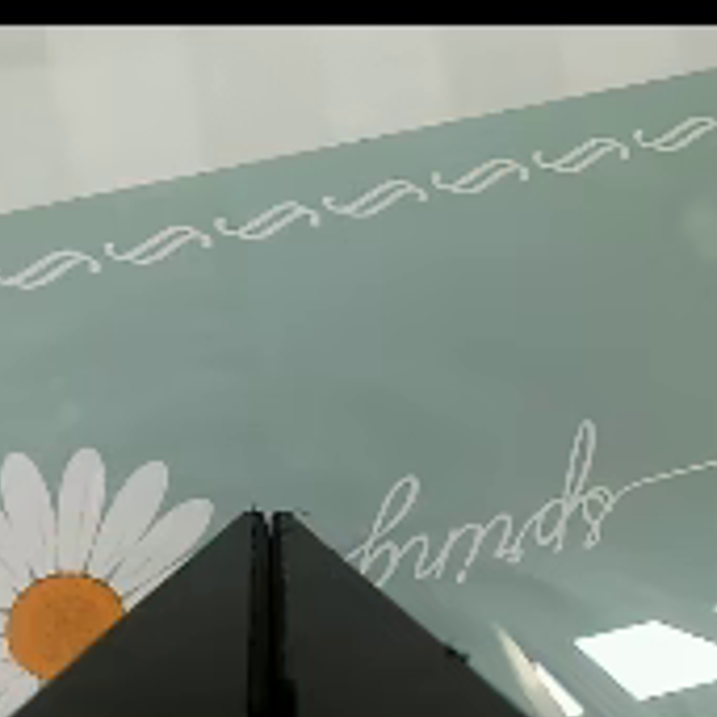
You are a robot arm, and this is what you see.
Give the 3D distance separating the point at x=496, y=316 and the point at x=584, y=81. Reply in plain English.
~3.1 inches
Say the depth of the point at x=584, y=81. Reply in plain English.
That's 12.8 inches.
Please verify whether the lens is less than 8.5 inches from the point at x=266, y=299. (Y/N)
N
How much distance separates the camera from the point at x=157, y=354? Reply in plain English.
Approximately 12.0 inches.
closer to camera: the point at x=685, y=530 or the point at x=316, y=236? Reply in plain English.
That's the point at x=316, y=236.
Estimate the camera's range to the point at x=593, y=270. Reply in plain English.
The depth is 13.2 inches.
